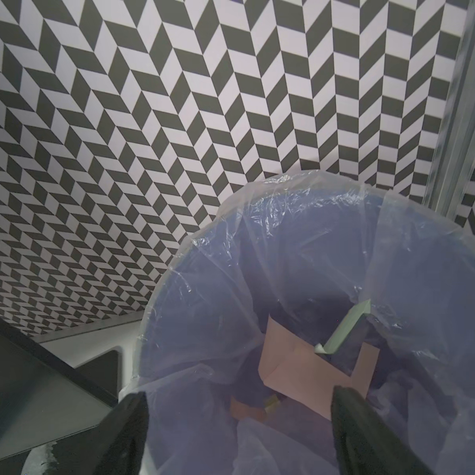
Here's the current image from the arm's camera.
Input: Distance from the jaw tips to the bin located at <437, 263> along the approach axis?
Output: 9.7 cm
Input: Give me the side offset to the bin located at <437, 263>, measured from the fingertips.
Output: right by 15.2 cm
